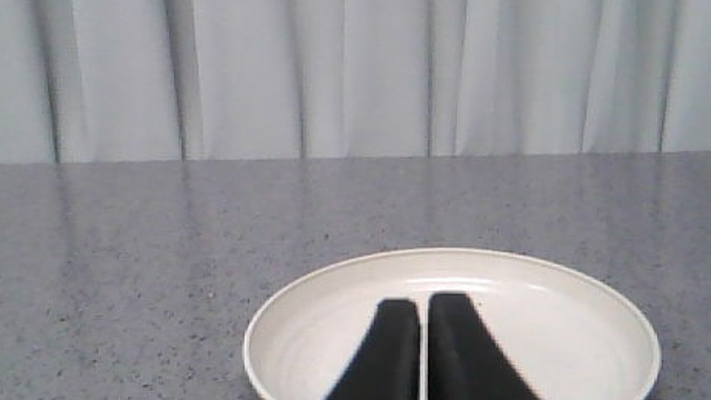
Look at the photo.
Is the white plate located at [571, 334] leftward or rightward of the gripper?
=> right
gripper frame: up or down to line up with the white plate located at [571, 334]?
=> down
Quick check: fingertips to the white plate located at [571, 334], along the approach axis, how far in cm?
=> 23.1 centimeters
